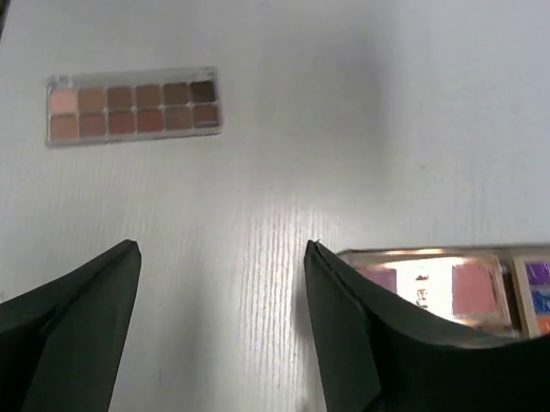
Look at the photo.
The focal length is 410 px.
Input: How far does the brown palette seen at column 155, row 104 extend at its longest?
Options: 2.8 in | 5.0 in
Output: 5.0 in
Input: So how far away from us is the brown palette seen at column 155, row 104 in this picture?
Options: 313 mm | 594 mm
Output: 313 mm
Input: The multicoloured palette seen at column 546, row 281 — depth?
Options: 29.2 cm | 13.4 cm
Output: 29.2 cm
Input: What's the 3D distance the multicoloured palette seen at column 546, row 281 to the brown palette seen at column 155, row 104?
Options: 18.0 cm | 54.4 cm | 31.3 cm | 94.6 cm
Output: 31.3 cm
